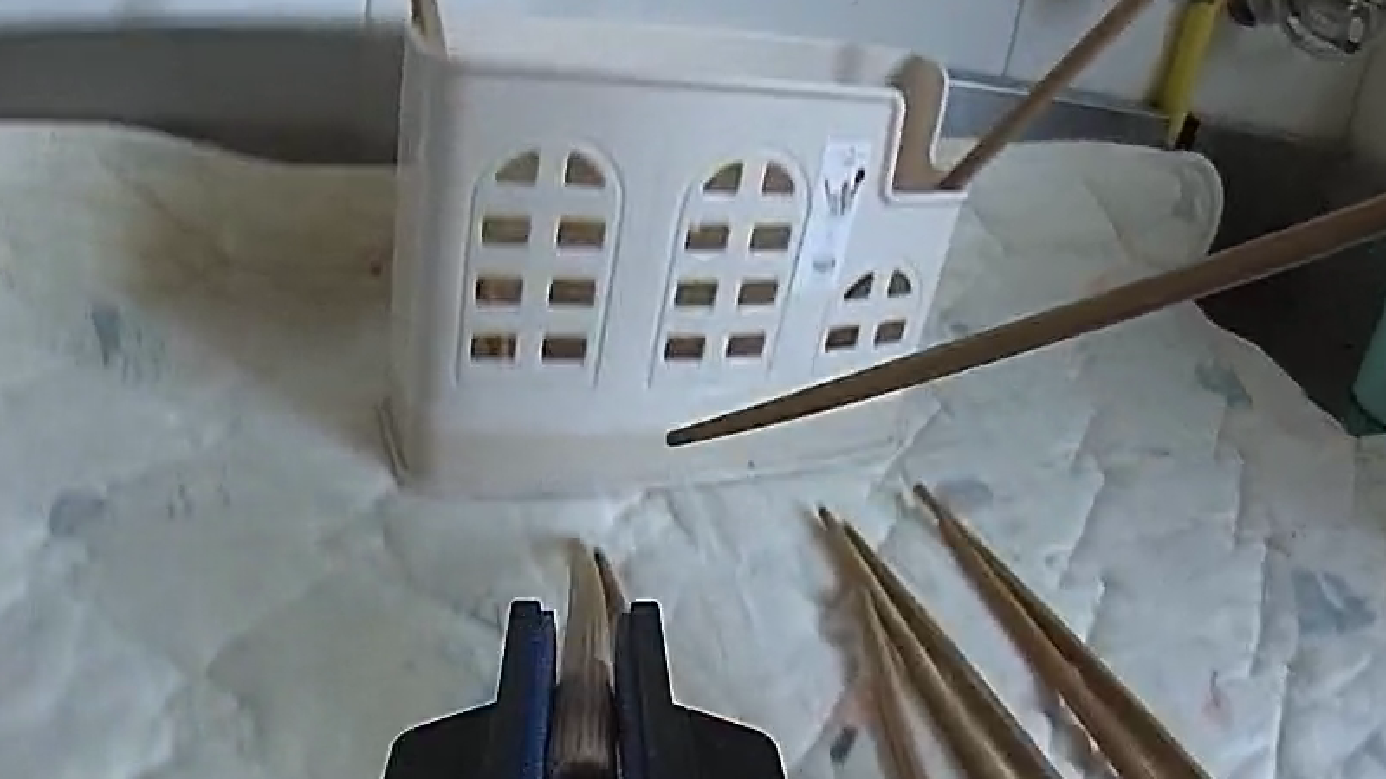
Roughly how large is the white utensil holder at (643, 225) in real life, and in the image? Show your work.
Actual size: about 15.6 cm
Opposite edges: (664, 484), (688, 29)
Size in the image = sqrt((688 - 664)^2 + (484 - 29)^2) = 456 px
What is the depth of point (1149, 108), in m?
0.55
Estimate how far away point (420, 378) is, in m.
0.33
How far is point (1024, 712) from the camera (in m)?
0.28
